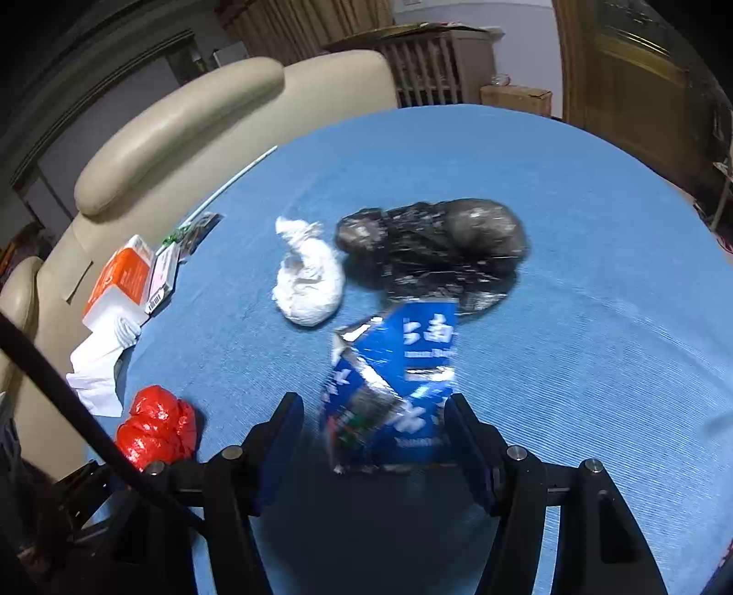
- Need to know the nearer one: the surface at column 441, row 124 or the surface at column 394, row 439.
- The surface at column 394, row 439.
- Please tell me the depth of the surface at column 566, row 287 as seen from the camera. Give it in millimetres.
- 155 millimetres.
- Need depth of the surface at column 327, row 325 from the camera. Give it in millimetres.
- 187 millimetres.
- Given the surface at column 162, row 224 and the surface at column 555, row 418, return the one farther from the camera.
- The surface at column 162, row 224.
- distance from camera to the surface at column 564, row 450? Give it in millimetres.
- 105 millimetres.
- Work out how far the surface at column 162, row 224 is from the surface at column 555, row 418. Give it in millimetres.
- 639 millimetres.
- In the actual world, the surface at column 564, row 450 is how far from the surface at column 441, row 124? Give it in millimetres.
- 464 millimetres.
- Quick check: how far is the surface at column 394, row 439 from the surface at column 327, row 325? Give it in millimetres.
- 97 millimetres.
